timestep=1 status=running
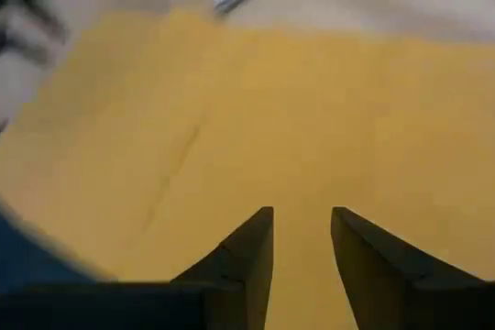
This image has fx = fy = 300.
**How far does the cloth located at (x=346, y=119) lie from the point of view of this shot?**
0.197 m

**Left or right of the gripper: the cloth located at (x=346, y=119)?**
right

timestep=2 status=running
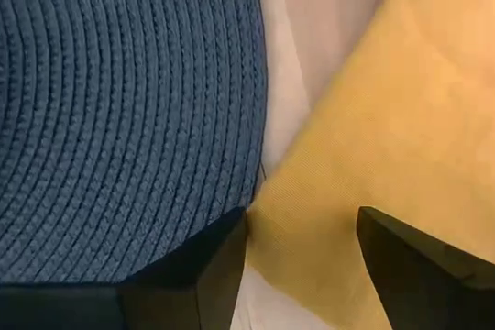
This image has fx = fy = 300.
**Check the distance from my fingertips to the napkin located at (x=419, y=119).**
0.063 m

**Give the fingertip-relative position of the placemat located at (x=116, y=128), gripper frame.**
left by 0.076 m / up by 0.028 m / forward by 0.023 m

